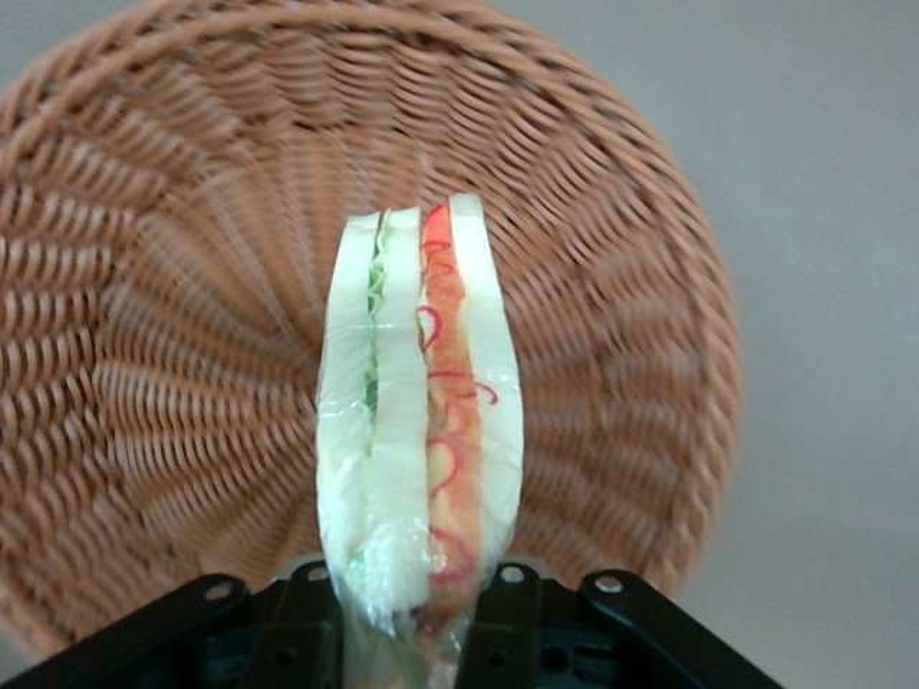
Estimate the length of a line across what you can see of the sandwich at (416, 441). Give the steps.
Actual size ~ 4.7 cm
Endpoints: (316, 441), (523, 441)
Size in the image = 523 - 316 = 207 px
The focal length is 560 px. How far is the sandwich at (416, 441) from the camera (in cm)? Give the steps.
Depth = focal length * actual size / size in the image = 560 * 4.7 / 207 = 12.7 cm
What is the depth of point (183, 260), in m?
0.227
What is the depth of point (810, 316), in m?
0.253
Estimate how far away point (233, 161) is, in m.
0.221
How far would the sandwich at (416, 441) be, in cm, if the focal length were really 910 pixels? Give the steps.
Depth = focal length * actual size / size in the image = 910 * 4.7 / 207 = 20.7 cm
